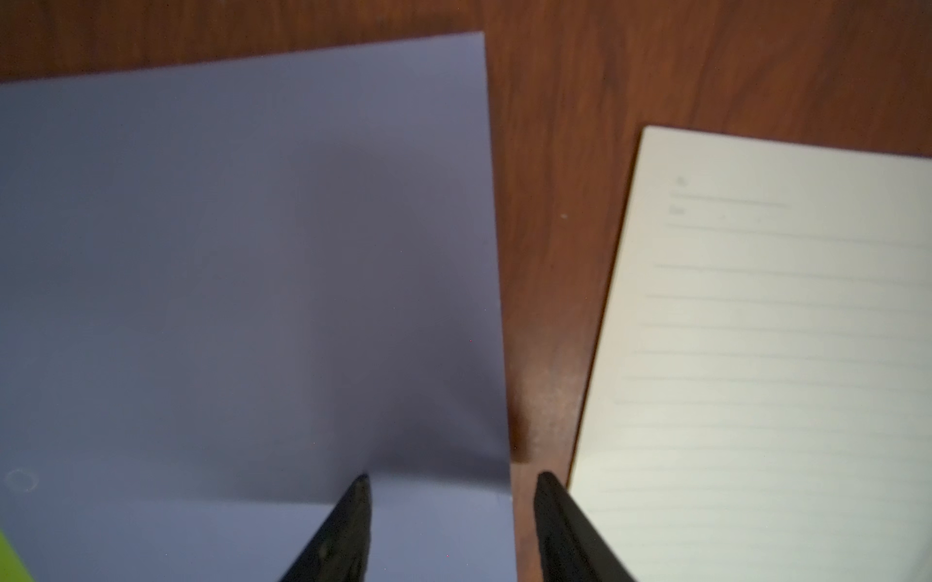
Input: If you want to line up with the purple cover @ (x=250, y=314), is it a left or a right move?
Output: Left
Input: Please estimate the fingertips' distance from the notebook @ (x=752, y=465). (in meters)
Output: 0.101 m
Input: To aim straight at the purple cover, how far up or down in the gripper's own frame should the gripper travel (meters)?
Output: Up 0.047 m
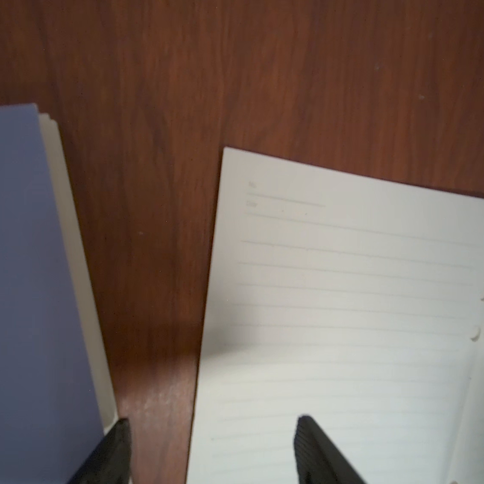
Input: If you want to line up with the notebook @ (x=418, y=315), is it a left or a right move?
Output: Right
Input: To aim straight at the notebook @ (x=418, y=315), how far up or down in the gripper's own frame should the gripper travel (meters)?
Output: Up 0.002 m
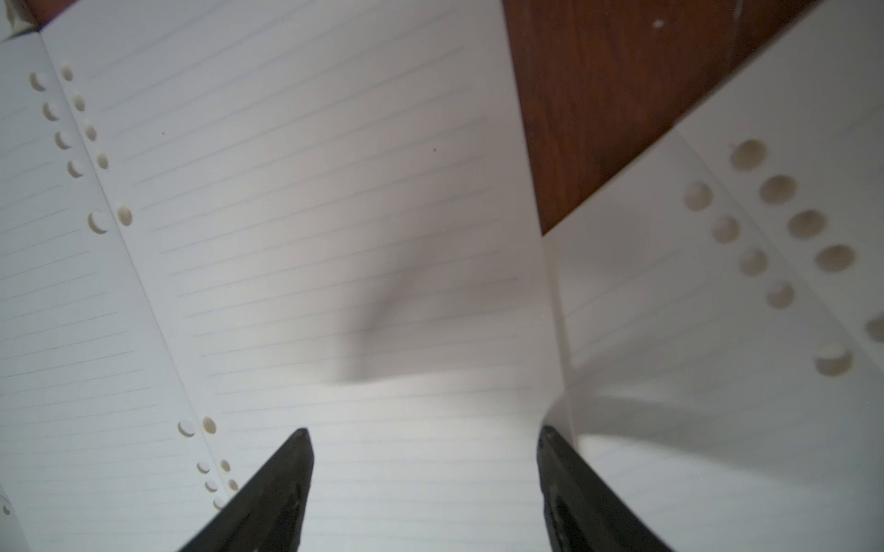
Input: If you want to line up with the notebook @ (x=716, y=261), is it a left or a right move?
Output: Right
Input: To aim straight at the notebook @ (x=716, y=261), how far up or down in the gripper's own frame should the gripper travel (meters)?
Output: Up 0.057 m
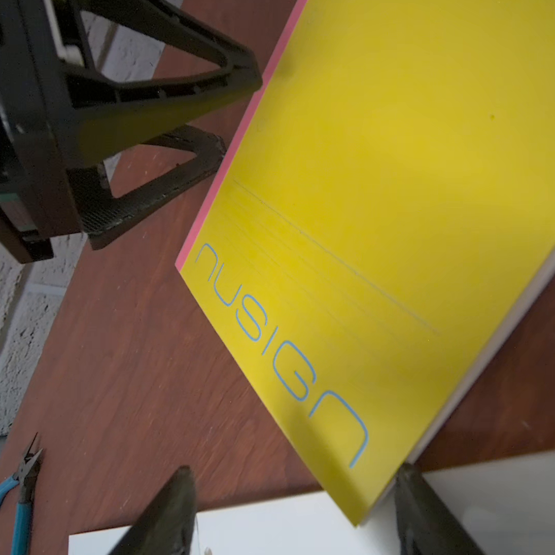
Input: If you want to line up with the yellow notebook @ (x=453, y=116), is it a left or a right move?
Output: Right
Input: To aim straight at the yellow notebook, how far up or down in the gripper's own frame should the gripper travel (meters)?
Output: Up 0.086 m
